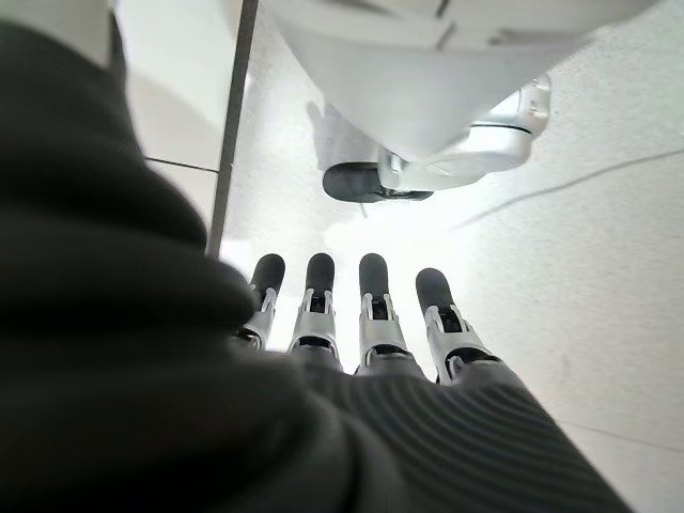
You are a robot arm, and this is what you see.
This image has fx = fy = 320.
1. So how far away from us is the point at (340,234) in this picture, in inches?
Approx. 22.4 inches.
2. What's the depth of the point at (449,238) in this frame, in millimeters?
Approx. 542 millimeters.
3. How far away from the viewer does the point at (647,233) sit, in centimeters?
Approx. 48.7 centimeters.
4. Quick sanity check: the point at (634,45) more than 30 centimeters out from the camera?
Yep.
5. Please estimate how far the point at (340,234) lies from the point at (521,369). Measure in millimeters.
Approx. 393 millimeters.
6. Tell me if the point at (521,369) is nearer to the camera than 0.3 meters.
Nope.
